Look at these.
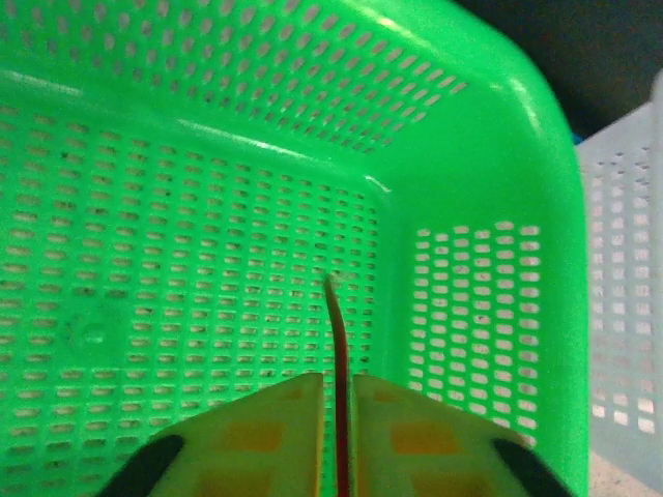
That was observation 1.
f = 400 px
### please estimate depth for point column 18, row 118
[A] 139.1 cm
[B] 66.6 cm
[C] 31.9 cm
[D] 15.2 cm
D

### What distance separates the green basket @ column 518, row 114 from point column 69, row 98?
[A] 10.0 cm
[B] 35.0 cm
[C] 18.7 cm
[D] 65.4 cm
C

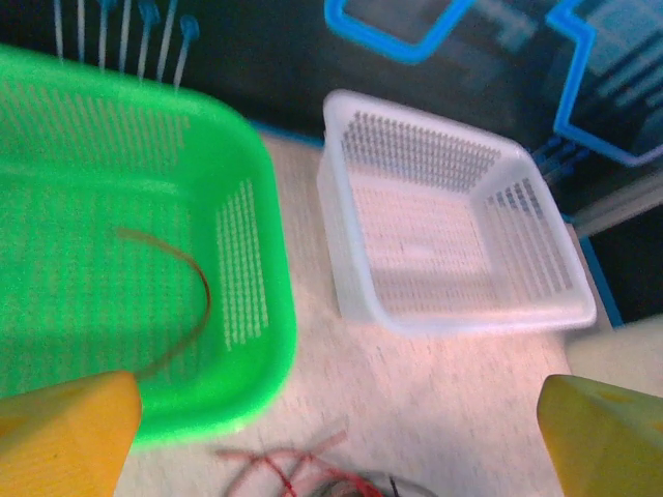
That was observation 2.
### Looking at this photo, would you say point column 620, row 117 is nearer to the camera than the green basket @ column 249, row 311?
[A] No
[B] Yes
A

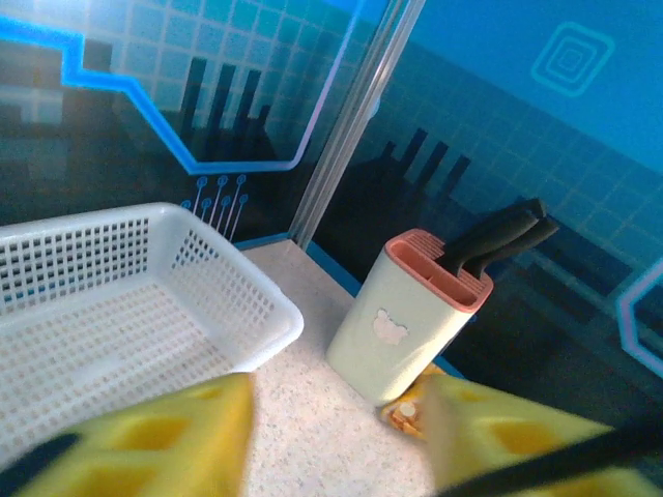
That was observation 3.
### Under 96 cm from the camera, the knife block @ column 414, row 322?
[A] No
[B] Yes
B

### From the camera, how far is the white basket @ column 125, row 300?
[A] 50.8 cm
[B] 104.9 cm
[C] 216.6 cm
A

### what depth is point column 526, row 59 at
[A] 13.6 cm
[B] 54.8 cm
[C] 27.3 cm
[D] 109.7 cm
B

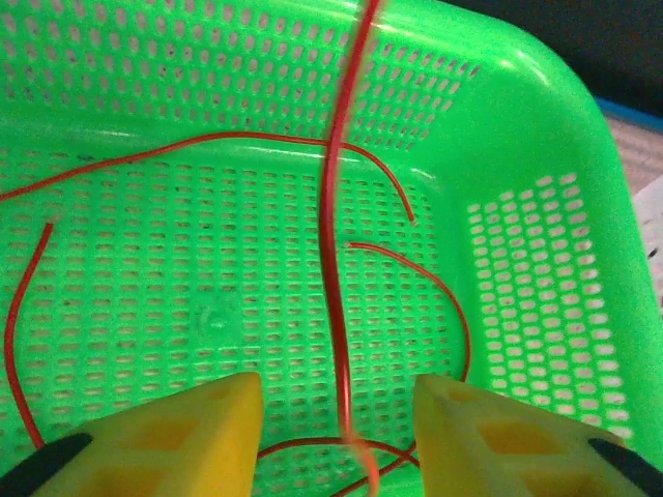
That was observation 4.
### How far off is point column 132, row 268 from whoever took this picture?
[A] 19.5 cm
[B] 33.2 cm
A

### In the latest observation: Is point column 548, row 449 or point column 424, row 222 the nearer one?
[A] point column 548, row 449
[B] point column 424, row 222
A

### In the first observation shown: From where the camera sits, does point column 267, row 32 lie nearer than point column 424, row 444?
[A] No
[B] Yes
A

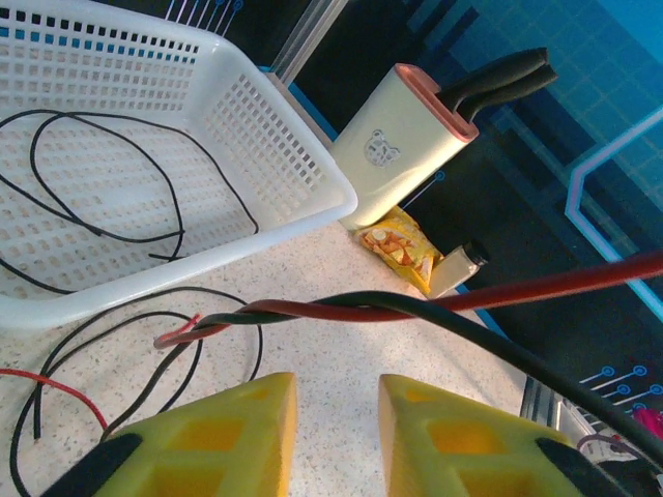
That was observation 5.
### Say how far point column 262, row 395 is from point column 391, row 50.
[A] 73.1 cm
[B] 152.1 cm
A

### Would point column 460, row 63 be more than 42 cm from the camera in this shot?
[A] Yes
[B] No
A

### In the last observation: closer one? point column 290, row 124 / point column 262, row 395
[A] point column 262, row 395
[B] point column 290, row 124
A

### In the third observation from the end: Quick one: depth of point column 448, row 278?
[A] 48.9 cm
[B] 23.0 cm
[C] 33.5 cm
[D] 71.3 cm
A

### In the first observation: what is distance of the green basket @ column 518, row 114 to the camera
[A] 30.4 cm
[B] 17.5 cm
B

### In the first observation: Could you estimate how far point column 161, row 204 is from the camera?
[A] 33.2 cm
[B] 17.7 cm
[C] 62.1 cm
B

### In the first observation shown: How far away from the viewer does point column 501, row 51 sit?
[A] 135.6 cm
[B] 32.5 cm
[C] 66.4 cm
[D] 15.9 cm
D

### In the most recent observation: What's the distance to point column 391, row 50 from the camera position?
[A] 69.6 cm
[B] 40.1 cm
A

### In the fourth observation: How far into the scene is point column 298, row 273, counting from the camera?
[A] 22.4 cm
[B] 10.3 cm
A

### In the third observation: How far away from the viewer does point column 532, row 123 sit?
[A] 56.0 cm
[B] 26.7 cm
A

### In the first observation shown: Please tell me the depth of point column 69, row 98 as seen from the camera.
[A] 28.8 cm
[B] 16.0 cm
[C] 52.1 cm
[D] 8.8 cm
B

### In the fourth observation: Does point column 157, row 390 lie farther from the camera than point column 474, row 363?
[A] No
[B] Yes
A

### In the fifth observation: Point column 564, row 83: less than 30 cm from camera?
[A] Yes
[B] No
B

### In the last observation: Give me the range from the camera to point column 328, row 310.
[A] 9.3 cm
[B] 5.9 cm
A

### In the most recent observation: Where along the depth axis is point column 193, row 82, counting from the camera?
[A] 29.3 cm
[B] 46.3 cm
B

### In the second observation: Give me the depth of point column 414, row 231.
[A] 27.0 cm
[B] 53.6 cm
B

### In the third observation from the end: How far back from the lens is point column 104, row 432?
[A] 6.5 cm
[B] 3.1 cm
A

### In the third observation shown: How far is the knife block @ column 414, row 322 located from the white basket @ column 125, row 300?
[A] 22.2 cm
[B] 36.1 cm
B

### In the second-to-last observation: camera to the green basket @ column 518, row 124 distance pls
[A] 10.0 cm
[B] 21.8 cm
B

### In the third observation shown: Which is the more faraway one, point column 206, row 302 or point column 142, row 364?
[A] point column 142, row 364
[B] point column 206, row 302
B

